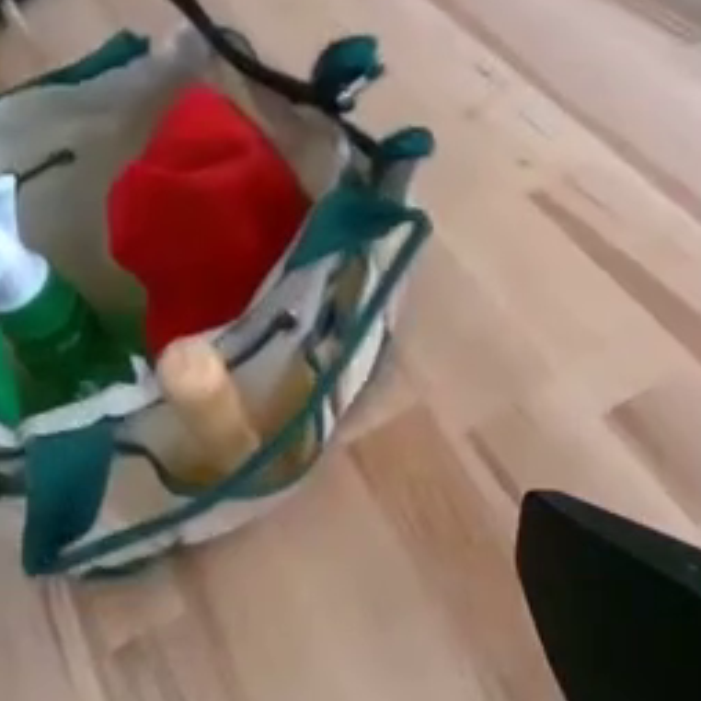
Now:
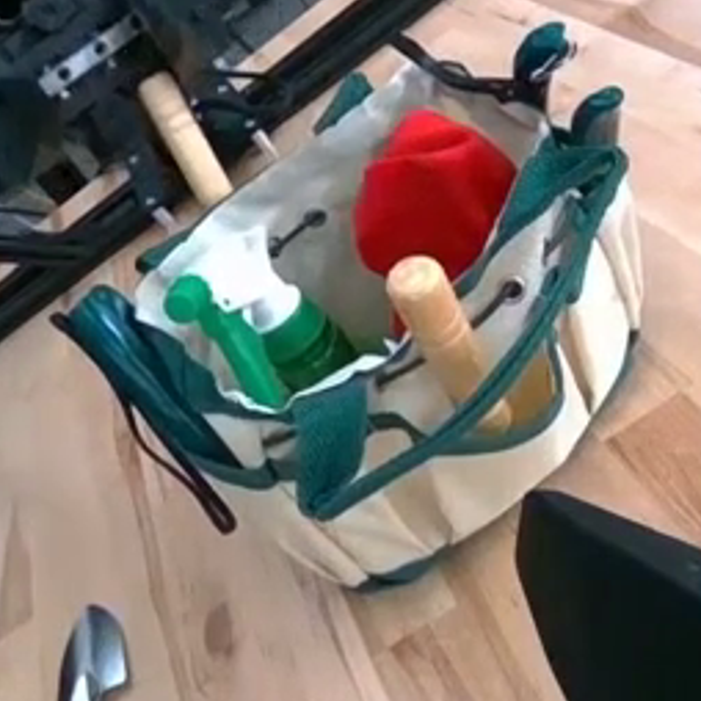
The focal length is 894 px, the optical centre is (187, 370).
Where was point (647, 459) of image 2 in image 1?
[382, 472]
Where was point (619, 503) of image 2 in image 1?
[353, 517]
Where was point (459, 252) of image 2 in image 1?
[230, 270]
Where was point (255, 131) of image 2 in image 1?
out of view
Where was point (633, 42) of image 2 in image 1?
out of view
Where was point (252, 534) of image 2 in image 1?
out of view
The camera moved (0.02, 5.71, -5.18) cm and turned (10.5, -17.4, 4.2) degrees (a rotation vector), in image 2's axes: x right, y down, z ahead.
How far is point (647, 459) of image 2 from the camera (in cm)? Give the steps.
Same point in image 1: (382, 472)
Lens distortion: small
Without the rotation = (382, 472) rotated by (-10.5, 17.4, -4.2) degrees = (728, 641)
Parallax in y = 641 - 459 = 182 px
Pixels from centre = 641 - 370 = 271 px
Depth = (focal length * move down - pixels from centre * move ahead) / parallax = (894 * 5.71 - 271 * (-5.18)) / 182 = (5104.74 - (-1403.78)) / 182 = 6508.52 / 182 = 35.8 cm
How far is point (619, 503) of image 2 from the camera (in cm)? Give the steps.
Same point in image 1: (353, 517)
Lens distortion: small
Without the rotation = (353, 517) rotated by (-10.5, 17.4, -4.2) degrees = (698, 696)
Parallax in y = 696 - 503 = 193 px
Pixels from centre = 696 - 370 = 326 px
Depth = (focal length * move down - pixels from centre * move ahead) / parallax = (894 * 5.71 - 326 * (-5.18)) / 193 = (5104.74 - (-1688.68)) / 193 = 6793.42 / 193 = 35.2 cm
